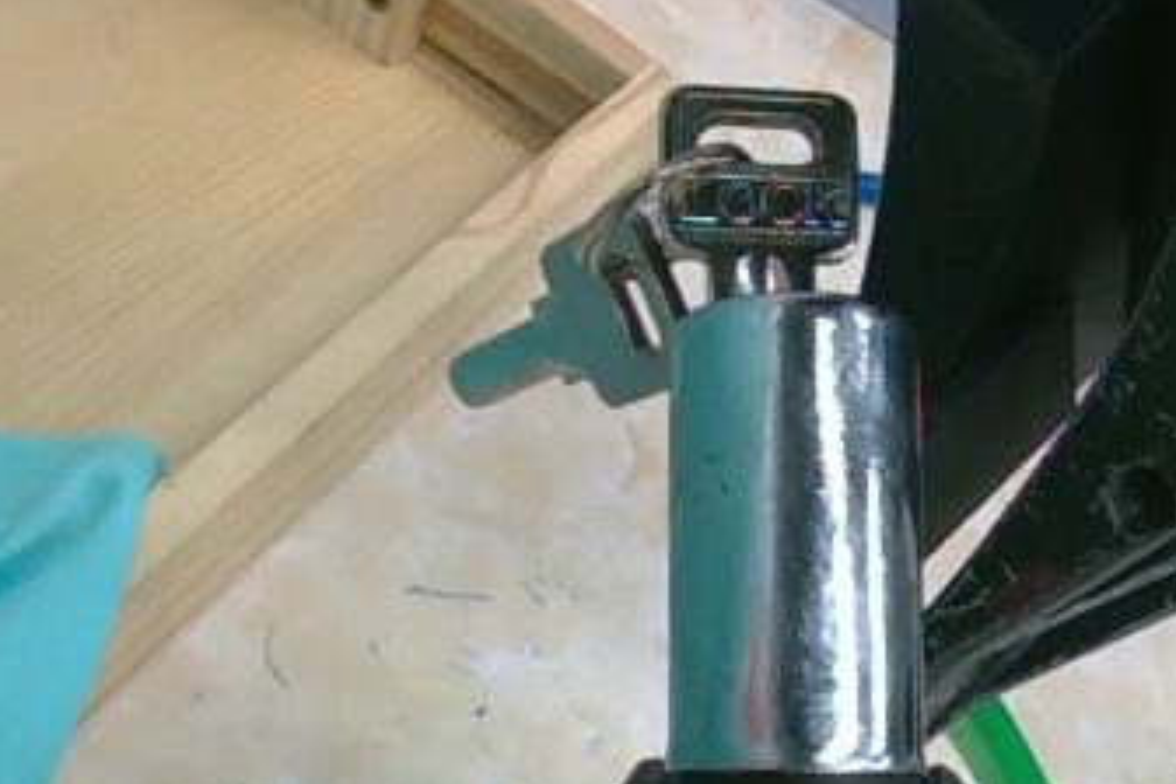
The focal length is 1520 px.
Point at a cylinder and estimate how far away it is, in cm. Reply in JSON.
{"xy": [792, 362], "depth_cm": 12.3}
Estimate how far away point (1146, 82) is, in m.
0.144
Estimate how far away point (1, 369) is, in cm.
42.2
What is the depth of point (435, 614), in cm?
44.4
